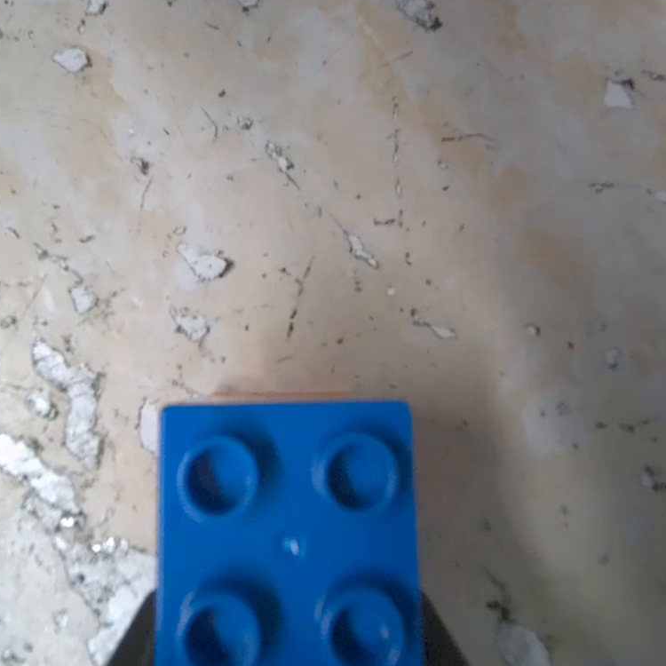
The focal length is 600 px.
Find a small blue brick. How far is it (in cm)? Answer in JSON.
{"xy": [286, 609], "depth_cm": 6.5}
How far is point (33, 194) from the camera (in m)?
0.13
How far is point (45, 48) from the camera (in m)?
0.14
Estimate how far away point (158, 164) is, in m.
0.13
